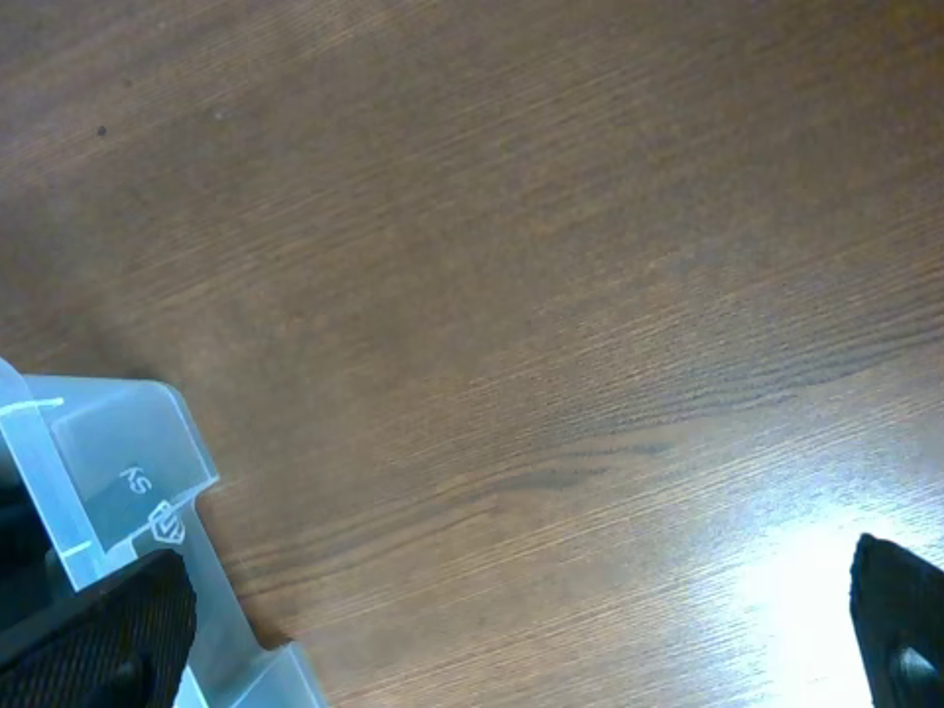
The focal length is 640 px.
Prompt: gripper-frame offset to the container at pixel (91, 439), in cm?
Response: Shift 16.7 centimeters to the left, 7.0 centimeters down and 14.9 centimeters forward.

